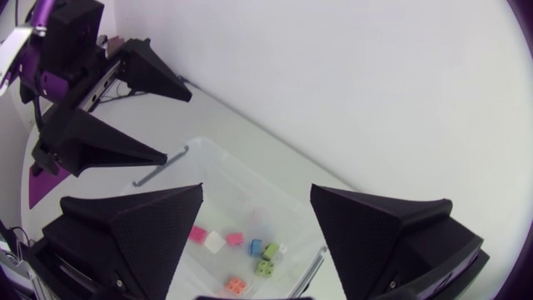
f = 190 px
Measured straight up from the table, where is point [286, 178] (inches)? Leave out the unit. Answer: 0.0
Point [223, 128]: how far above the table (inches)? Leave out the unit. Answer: 0.0
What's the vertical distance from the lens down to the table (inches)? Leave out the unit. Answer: 16.1
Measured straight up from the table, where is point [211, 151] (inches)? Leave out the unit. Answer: 6.5
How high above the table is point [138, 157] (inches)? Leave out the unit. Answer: 12.6
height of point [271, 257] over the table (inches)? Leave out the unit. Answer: 1.4
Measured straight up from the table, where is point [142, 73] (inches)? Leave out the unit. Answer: 13.4
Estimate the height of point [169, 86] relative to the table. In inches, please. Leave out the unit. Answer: 12.9
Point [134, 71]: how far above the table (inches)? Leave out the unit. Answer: 13.5
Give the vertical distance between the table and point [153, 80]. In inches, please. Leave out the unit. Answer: 13.1
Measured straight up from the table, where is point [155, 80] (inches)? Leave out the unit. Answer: 13.1
